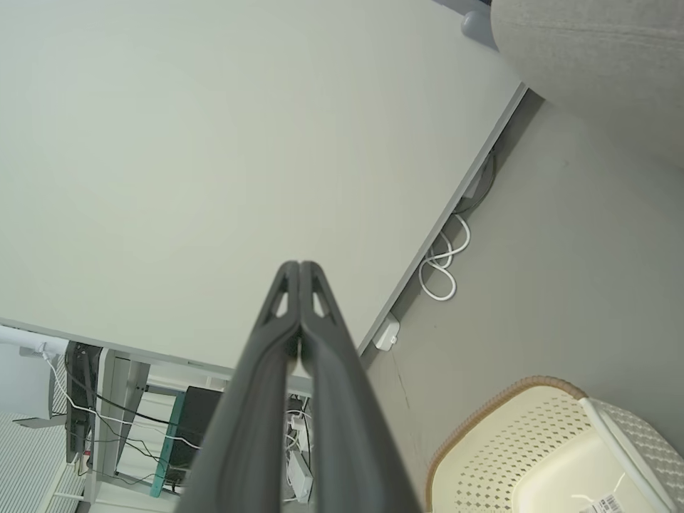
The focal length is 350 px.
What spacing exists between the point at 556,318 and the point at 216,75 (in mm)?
689

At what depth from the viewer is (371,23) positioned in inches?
22.73

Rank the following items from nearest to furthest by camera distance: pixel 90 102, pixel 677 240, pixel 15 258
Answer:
pixel 677 240
pixel 90 102
pixel 15 258

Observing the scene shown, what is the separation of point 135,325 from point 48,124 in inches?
19.53

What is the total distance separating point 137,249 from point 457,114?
718 mm

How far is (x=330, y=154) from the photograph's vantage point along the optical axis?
683 millimetres

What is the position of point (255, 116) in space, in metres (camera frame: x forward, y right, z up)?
(0.622, -0.160, 0.258)

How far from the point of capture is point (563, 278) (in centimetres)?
58.4

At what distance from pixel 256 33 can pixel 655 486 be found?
72.7 centimetres

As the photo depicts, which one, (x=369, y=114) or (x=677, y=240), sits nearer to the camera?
(x=677, y=240)

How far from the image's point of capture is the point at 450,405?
0.727 meters

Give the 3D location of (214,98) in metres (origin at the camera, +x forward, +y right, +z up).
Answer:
(0.593, -0.227, 0.282)

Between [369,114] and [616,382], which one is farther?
[369,114]

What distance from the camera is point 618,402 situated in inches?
18.23

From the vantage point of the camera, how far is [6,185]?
0.600 m

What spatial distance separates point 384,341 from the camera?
0.982 m

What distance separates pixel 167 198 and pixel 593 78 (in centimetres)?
67.6

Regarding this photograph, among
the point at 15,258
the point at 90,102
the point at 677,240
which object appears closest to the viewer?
the point at 677,240

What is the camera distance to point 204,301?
82.1 centimetres

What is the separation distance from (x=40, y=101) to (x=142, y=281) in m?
0.407

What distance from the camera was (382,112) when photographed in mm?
658

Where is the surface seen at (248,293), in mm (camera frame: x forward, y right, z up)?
(830, -231, -90)
